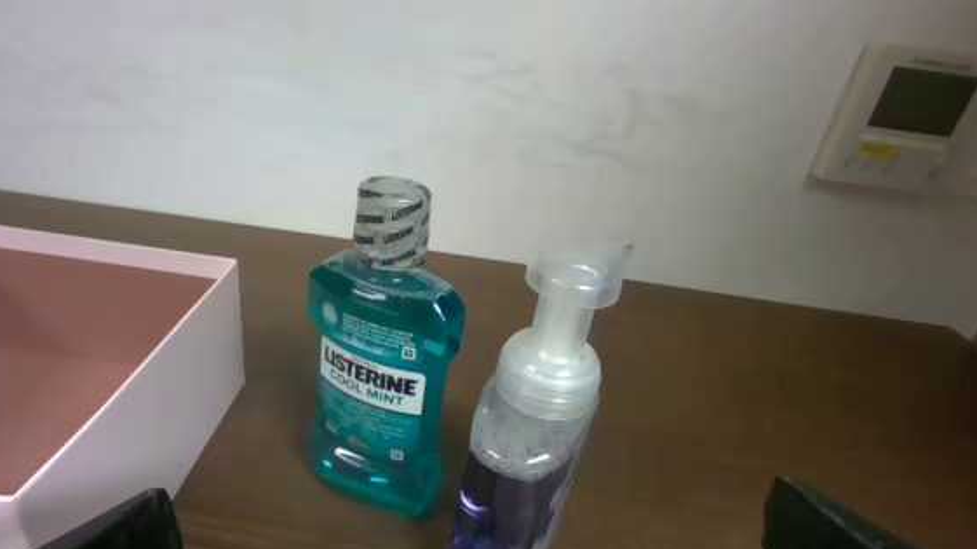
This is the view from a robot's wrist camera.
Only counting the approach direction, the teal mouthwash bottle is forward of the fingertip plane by 0.151 m.
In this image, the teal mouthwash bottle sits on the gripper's left.
